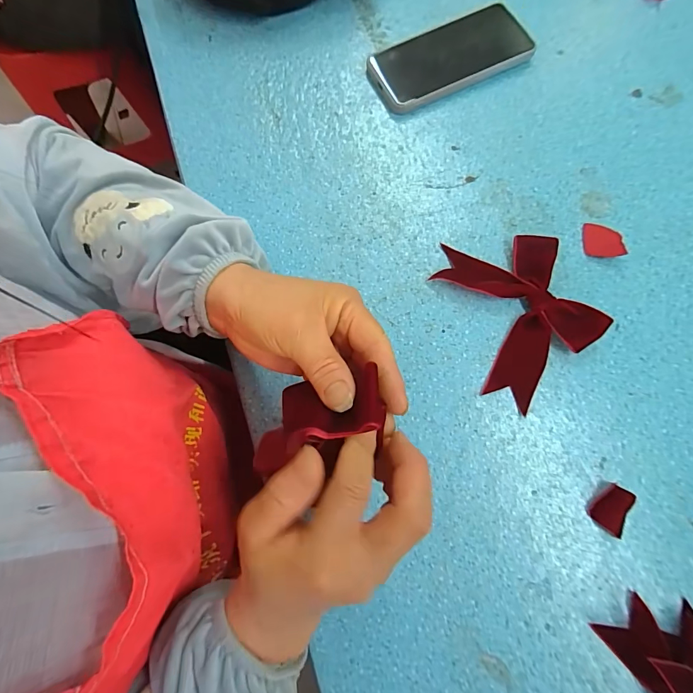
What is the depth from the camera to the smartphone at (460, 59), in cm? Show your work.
Edge pixels: (374, 90), (521, 26)
Real span parallel to the image plane ≈ 16.6 cm
Apparent span = √((521 − 374)² + (90 − 26)²) = 160 px
Focal length ≈ 380 px
Distance = focal length × real span ÷ apparent span = 380 × 16.6 ÷ 160 = 39.4 cm
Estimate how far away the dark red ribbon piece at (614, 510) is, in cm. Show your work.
Edge pixels: (622, 487), (600, 528)
Real span parallel to the image plane ≈ 3.5 cm
Apparent span = √((622 − 600)² + (528 − 487)²) = 47 px
Distance = focal length × real span ÷ apparent span = 380 × 3.5 ÷ 47 = 28.3 cm
